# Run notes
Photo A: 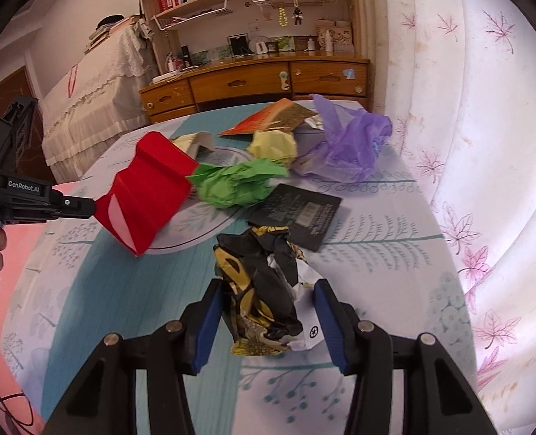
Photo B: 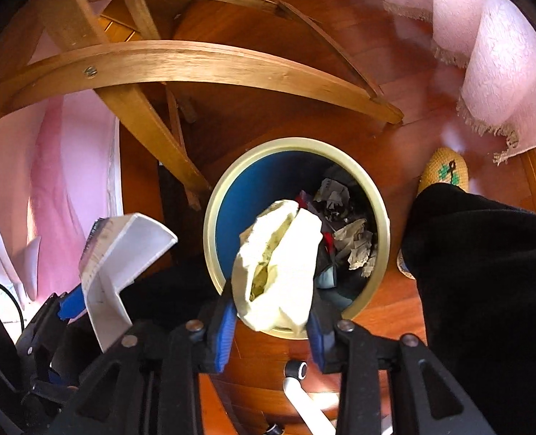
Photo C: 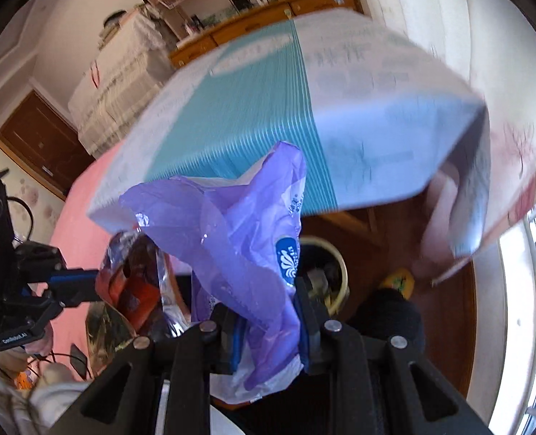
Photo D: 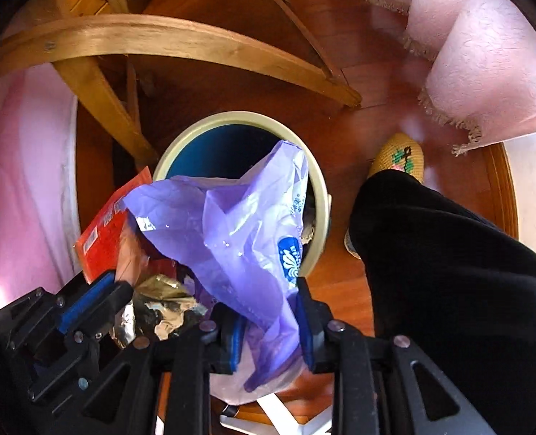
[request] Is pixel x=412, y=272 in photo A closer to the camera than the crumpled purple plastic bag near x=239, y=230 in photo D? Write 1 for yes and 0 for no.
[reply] 0
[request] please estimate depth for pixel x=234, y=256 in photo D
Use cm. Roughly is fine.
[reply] 8
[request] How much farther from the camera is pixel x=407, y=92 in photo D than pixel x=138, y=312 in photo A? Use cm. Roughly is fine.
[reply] 21
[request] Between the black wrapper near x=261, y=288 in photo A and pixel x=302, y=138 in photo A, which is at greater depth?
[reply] pixel x=302, y=138 in photo A
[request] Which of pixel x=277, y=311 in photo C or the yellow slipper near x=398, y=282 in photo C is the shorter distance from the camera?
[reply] pixel x=277, y=311 in photo C
